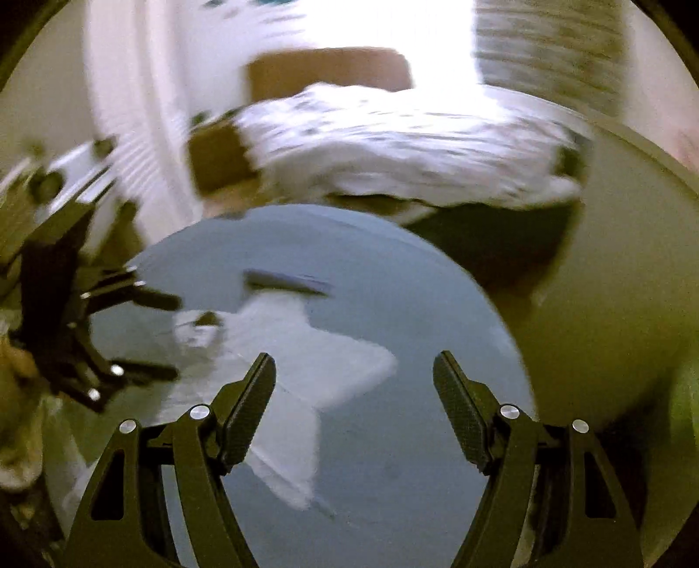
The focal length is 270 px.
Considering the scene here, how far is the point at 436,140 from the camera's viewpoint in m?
1.057

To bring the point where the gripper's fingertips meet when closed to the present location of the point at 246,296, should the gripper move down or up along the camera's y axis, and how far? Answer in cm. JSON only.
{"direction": "up", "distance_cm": 3.2}

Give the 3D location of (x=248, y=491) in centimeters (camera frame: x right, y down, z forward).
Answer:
(-7.3, 14.2, 14.4)

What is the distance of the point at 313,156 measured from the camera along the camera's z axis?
0.549 m

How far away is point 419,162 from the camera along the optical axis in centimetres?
61.2

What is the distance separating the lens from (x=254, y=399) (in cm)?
9.2

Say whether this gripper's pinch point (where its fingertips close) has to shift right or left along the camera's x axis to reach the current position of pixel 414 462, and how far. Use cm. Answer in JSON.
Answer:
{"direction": "right", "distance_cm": 4.2}

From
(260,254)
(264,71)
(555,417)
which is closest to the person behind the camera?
(260,254)

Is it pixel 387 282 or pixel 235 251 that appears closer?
pixel 387 282

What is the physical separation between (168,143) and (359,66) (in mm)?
1777

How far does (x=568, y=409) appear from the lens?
467mm

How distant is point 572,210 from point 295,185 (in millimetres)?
1090

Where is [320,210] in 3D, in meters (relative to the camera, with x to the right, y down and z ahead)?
(-0.043, -0.116, 0.372)

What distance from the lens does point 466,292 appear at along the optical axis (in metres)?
0.250

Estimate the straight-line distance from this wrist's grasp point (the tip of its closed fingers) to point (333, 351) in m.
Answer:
0.096

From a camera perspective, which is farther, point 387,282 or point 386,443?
point 387,282

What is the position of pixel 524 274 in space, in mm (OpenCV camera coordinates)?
(695, -71, 918)

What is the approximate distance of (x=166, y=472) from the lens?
14.5 centimetres

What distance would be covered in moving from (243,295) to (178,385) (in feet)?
0.390

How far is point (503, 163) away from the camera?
0.691 meters

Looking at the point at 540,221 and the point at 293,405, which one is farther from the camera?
the point at 540,221

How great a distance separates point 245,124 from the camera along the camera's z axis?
1.593 meters

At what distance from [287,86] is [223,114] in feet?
2.001

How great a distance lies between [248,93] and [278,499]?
2.598 meters

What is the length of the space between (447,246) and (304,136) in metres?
0.915

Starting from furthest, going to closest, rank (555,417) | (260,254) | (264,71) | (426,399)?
(264,71) → (555,417) → (260,254) → (426,399)

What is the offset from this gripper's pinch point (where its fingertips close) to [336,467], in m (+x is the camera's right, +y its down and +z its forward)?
(-0.011, 0.084, 0.028)
